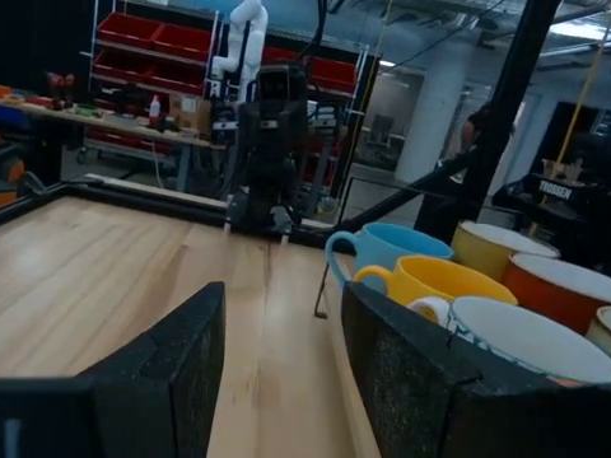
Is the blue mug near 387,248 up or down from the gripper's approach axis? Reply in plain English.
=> Move the gripper down.
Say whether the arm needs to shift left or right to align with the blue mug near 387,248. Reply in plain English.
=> right
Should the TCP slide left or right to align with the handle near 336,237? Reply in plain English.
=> Right!
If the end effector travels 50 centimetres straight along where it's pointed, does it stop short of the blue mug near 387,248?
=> no
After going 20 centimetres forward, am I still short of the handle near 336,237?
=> yes
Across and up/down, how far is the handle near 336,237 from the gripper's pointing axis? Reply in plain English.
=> It's 7.5 centimetres to the right and 9.6 centimetres down in the gripper's frame.
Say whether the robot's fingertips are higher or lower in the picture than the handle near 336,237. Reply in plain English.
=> In the picture, the robot's fingertips appear lower than the handle near 336,237.
